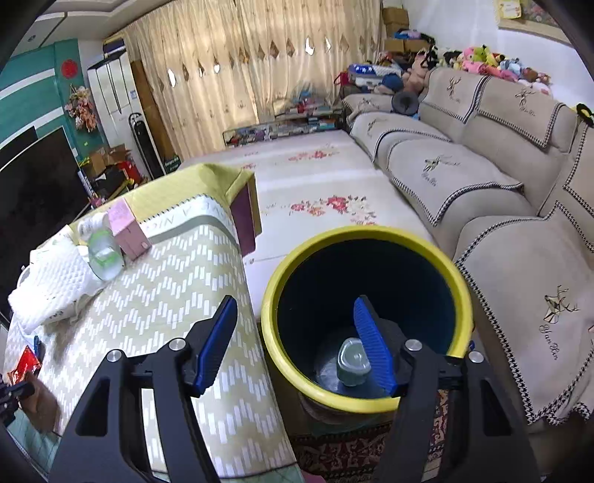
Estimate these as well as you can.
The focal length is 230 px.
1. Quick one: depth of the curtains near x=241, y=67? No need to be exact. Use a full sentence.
In this image, the depth of the curtains near x=241, y=67 is roughly 203 cm.
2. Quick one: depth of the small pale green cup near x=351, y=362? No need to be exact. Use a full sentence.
In this image, the depth of the small pale green cup near x=351, y=362 is roughly 27 cm.
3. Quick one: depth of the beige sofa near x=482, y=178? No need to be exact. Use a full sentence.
In this image, the depth of the beige sofa near x=482, y=178 is roughly 68 cm.
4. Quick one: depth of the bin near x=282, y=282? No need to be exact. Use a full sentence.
In this image, the depth of the bin near x=282, y=282 is roughly 27 cm.
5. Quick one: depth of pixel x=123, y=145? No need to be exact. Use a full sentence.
In this image, the depth of pixel x=123, y=145 is roughly 177 cm.
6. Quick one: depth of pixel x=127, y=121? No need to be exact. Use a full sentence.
In this image, the depth of pixel x=127, y=121 is roughly 174 cm.
